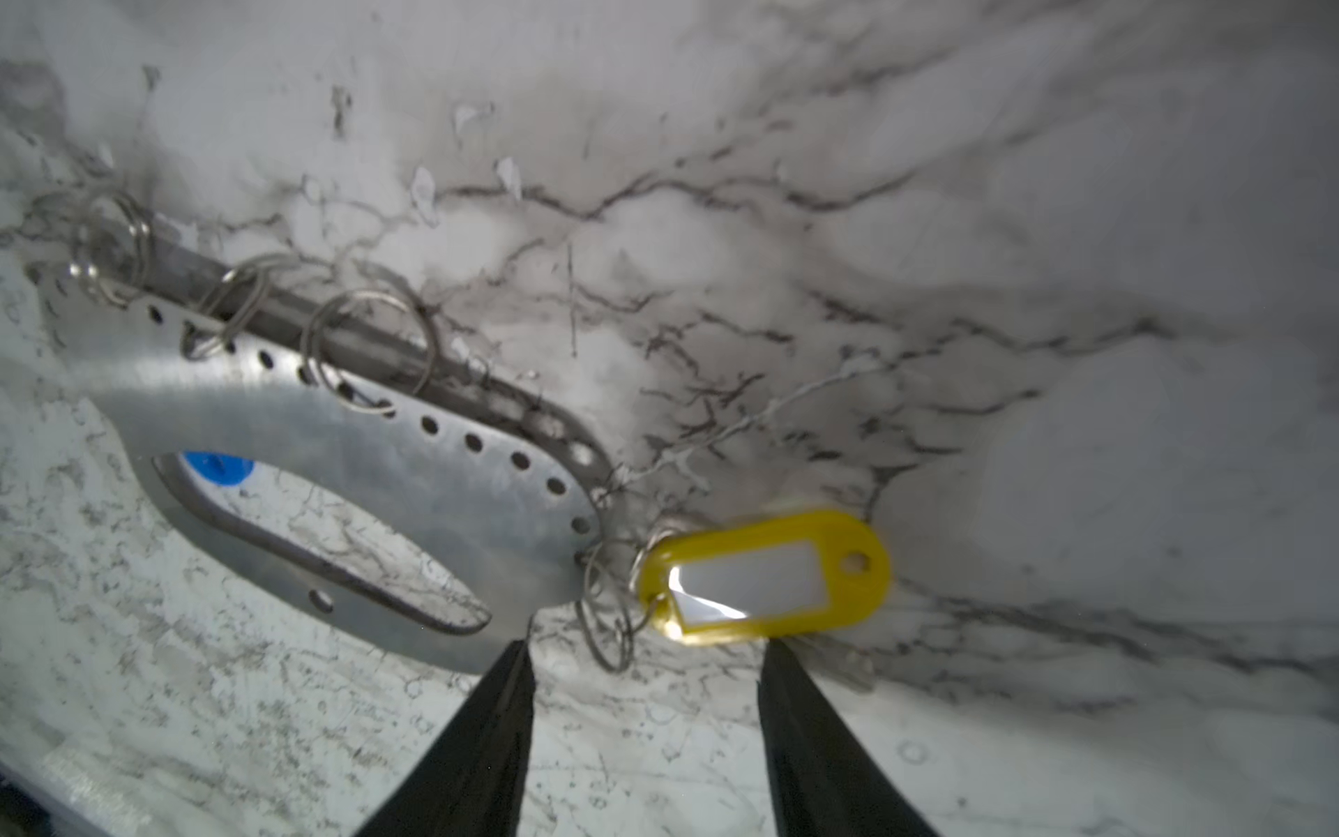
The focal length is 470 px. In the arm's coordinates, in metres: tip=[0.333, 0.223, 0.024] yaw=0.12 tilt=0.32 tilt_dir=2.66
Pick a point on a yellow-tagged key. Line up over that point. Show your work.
Yellow-tagged key: at (797, 573)
Going straight down, the gripper lands at: (654, 637)
Gap right in the picture ≈ 0.029 m
Gap up in the picture ≈ 0.021 m
Picture right, in the arm's axes = (cos(yaw), sin(yaw)) = (cos(0.12), sin(0.12)) = (0.993, 0.120)
Picture up, in the arm's axes = (-sin(yaw), cos(yaw)) = (-0.120, 0.993)
Move = gap right × picture right + gap up × picture up = 0.029 × (0.993, 0.120) + 0.021 × (-0.120, 0.993) = (0.026, 0.024) m
Target = tip + move = (0.333, 0.223) + (0.026, 0.024) = (0.359, 0.247) m
Distance to move = √(0.026² + 0.024²) = 0.035 m
Already lined up (within 0.02 m)? 0.035 ≥ 0.02, so no
